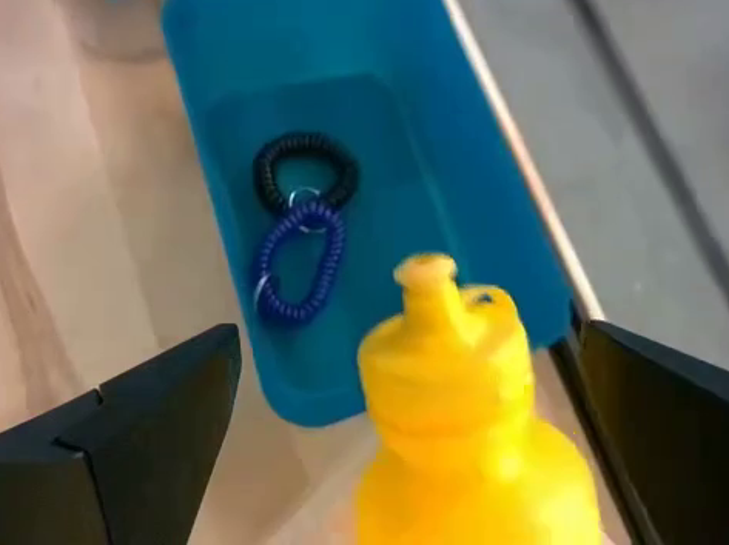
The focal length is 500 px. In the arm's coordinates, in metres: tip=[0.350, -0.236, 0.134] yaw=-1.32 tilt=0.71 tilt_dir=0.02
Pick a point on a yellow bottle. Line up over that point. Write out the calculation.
Yellow bottle: pixel (450, 416)
Spot straight below the gripper: (404, 359)
Error right in the picture ~ 0.013 m
Error up in the picture ~ -0.014 m
Picture right, in the arm's axes = (cos(yaw), sin(yaw)) = (cos(-1.32), sin(-1.32)) = (0.248, -0.969)
Picture up, in the arm's axes = (-sin(yaw), cos(yaw)) = (0.969, 0.248)
Move = error right * picture right + error up * picture up = 0.013 * (0.248, -0.969) + (-0.014) * (0.969, 0.248) = (-0.010, -0.016) m
Target = tip + move = (0.350, -0.236) + (-0.010, -0.016) = (0.340, -0.252) m
Length of the move = sqrt((-0.010)**2 + (-0.016)**2) = 0.019 m
Lined up before the move (within 0.02 m)? 0.019 < 0.02, so yes
